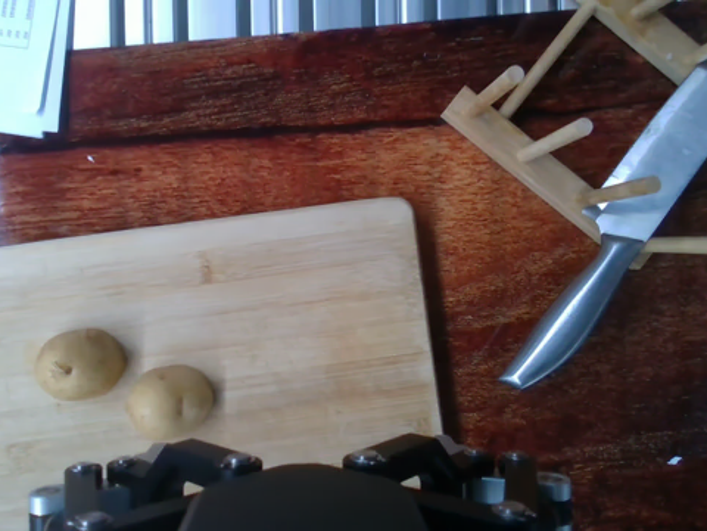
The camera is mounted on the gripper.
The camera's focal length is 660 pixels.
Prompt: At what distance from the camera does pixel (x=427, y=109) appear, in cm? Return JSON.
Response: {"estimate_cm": 43.0}

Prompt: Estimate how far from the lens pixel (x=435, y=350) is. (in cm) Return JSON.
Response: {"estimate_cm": 43.2}

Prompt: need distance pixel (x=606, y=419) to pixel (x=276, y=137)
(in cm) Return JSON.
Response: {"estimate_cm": 27.8}

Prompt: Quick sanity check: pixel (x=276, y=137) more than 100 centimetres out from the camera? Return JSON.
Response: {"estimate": false}

